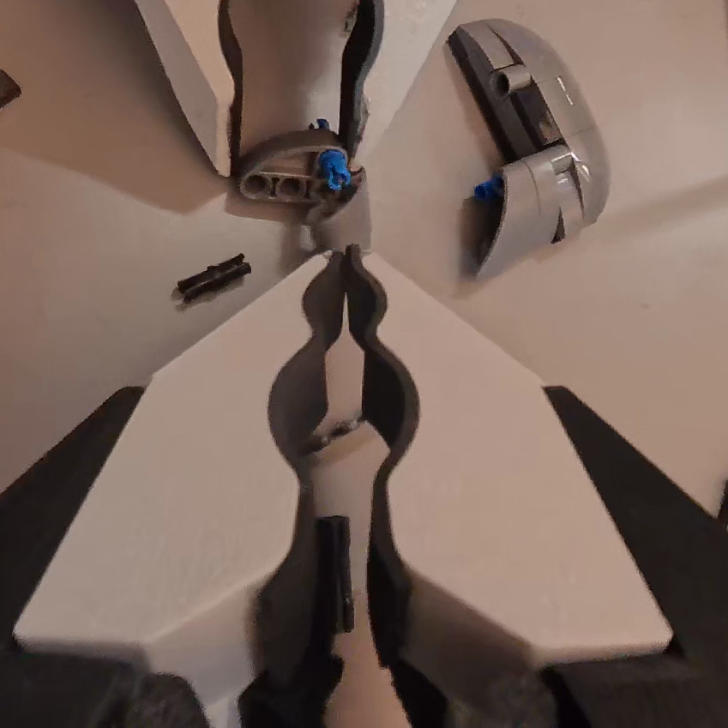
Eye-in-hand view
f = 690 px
Prompt: Quick one: the spot at pixel <163, 209> or the spot at pixel <652, 378>, which is farther out from the camera?
Response: the spot at pixel <652, 378>

Prompt: ok so the spot at pixel <401, 95> and the spot at pixel <496, 177>, which one is further away from the camera in this shot
Response: the spot at pixel <496, 177>

Prompt: If I drew a straight line from the spot at pixel <599, 634> to the spot at pixel <260, 168>, how long would it be?
Response: around 11.7 cm

Prompt: What distance separates the spot at pixel <313, 244> from the camera?
Response: around 16.6 cm

Prompt: I need the actual distance from the spot at pixel <496, 177> to the spot at pixel <313, 244>, not the on-screen one.
Response: around 5.1 cm

Prompt: How far is it from the spot at pixel <652, 378> over to the spot at pixel <401, 95>?
Response: around 11.5 cm

Prompt: What depth does the camera see the spot at pixel <260, 168> at?
Response: around 15.0 cm

Prompt: How far does the camera sit from the spot at pixel <599, 634>?
Response: around 6.7 cm

